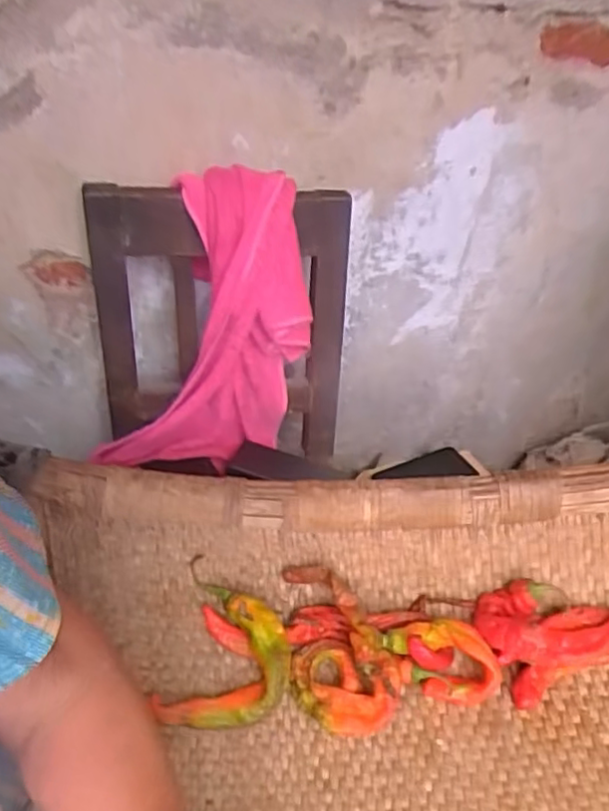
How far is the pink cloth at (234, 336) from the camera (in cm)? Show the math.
Endpoints: (271, 172), (183, 460)
Actual size ≈ 30.0 cm
Size in pixels = √((271 − 183)² + (460 − 172)²) = 301 px
Focal length ≈ 650 px
Distance = focal length × actual size ÷ size in pixels = 650 × 30.0 ÷ 301 = 64.8 cm
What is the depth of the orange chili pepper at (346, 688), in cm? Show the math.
Endpoints: (297, 650), (382, 729)
Actual size ≈ 8.7 cm
Size in pixels = √((382 − 297)² + (729 − 650)²) = 116 px
Distance = focal length × actual size ÷ size in pixels = 650 × 8.7 ÷ 116 = 48.7 cm
